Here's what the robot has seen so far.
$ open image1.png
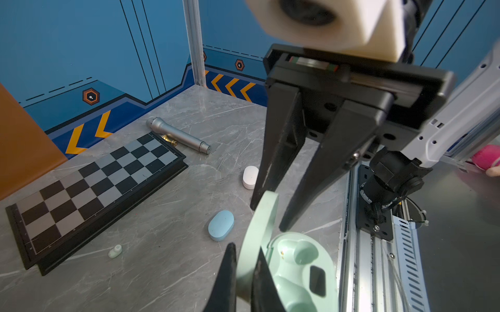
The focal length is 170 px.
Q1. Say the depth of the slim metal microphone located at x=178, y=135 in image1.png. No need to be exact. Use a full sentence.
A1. From where the picture was taken, the slim metal microphone located at x=178, y=135 in image1.png is about 21 inches away.

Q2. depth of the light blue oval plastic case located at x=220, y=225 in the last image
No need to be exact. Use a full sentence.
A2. The light blue oval plastic case located at x=220, y=225 in the last image lies at roughly 14 inches from the camera.

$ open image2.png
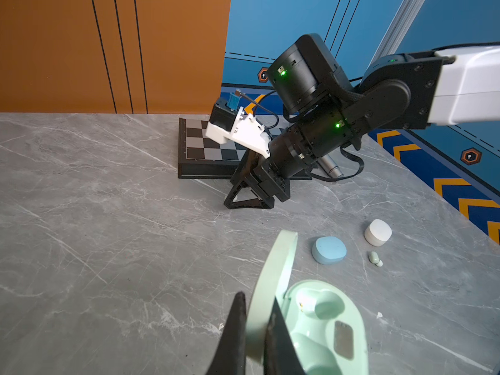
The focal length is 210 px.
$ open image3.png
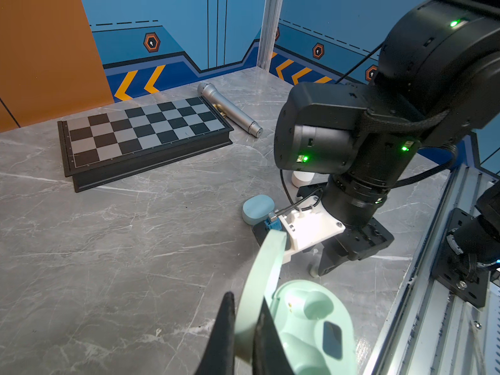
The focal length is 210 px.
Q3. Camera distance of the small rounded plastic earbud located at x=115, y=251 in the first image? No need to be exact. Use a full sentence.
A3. The distance from the camera to the small rounded plastic earbud located at x=115, y=251 in the first image is 13 inches.

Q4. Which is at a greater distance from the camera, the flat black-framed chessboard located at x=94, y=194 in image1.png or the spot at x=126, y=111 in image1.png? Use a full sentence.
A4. Ranking the flat black-framed chessboard located at x=94, y=194 in image1.png and the spot at x=126, y=111 in image1.png by depth, the farther comes out as the spot at x=126, y=111 in image1.png.

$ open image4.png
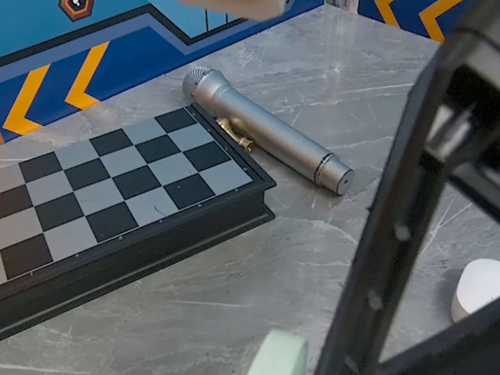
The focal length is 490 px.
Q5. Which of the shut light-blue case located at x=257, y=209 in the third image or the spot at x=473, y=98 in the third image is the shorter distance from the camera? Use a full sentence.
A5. Of the shut light-blue case located at x=257, y=209 in the third image and the spot at x=473, y=98 in the third image, the lower depth value goes to the spot at x=473, y=98 in the third image.

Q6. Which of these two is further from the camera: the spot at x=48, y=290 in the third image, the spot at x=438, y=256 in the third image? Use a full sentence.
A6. Between the spot at x=48, y=290 in the third image and the spot at x=438, y=256 in the third image, the one lying at greater depth is the spot at x=438, y=256 in the third image.

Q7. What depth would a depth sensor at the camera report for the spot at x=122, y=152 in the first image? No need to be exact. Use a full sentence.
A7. From where the picture was taken, the spot at x=122, y=152 in the first image is about 18 inches away.

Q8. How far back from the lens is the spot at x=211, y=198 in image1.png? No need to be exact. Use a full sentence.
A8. Measured from the camera, the spot at x=211, y=198 in image1.png is 17 inches away.

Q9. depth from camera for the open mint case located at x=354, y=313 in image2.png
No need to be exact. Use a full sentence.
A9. The distance between the lens and the open mint case located at x=354, y=313 in image2.png is 4 inches.

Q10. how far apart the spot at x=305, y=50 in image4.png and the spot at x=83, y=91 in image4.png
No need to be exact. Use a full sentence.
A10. distance from the spot at x=305, y=50 in image4.png to the spot at x=83, y=91 in image4.png is roughly 12 inches

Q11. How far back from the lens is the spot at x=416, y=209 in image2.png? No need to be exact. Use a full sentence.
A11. Looking through the camera, the spot at x=416, y=209 in image2.png is about 21 inches away.

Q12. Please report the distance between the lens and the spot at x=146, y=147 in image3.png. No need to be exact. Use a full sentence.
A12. The picture puts the spot at x=146, y=147 in image3.png at a depth of 16 inches.

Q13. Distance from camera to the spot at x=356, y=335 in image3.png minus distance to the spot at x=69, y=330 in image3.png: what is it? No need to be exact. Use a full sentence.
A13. The depth of the spot at x=356, y=335 in image3.png exceeds that of the spot at x=69, y=330 in image3.png by 2 inches.

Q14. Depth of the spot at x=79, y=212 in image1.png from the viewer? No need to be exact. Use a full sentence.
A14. The distance between the camera and the spot at x=79, y=212 in image1.png comes out to 14 inches.

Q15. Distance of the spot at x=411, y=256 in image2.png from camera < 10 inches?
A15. no

